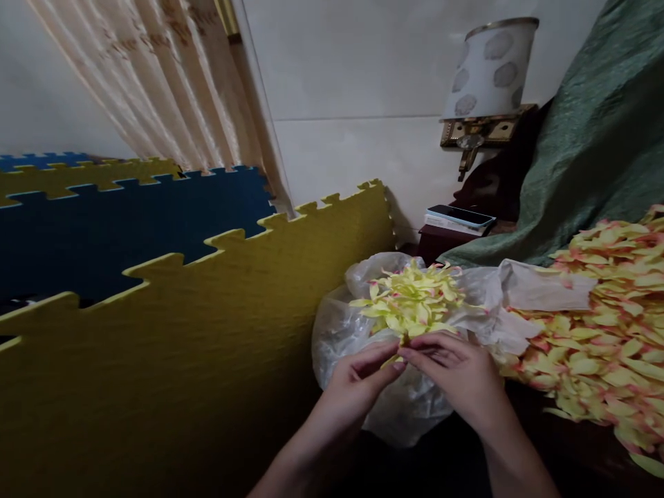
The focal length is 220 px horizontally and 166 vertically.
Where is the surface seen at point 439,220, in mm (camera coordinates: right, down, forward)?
(279, -98, 529)

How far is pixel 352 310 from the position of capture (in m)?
0.40

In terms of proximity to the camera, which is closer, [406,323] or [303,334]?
[406,323]

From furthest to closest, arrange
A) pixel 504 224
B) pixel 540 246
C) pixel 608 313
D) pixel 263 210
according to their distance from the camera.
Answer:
pixel 263 210
pixel 504 224
pixel 540 246
pixel 608 313

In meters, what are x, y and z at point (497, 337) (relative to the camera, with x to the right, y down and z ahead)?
(0.270, 0.193, 0.315)

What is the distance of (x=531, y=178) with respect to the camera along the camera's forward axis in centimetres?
34.5

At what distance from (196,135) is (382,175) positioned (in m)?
0.81

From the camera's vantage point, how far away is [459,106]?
12.73 inches

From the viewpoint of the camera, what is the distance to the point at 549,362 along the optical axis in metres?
0.26

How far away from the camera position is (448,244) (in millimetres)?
562

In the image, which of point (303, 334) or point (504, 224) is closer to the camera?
point (303, 334)

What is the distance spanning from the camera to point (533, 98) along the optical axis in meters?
0.37

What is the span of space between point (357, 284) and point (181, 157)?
4.331ft

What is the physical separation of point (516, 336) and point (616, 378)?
12.5 centimetres

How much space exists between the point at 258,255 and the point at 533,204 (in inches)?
19.07

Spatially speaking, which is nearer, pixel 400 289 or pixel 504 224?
pixel 400 289

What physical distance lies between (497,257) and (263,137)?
3.117 feet

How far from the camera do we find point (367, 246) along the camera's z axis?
60.4 centimetres

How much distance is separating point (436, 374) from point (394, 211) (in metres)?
0.63

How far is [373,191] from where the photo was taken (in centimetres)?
61.7

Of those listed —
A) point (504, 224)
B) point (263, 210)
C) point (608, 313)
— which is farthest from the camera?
point (263, 210)

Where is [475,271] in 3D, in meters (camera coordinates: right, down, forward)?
(0.308, 0.063, 0.424)

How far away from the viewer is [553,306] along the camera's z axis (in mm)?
283
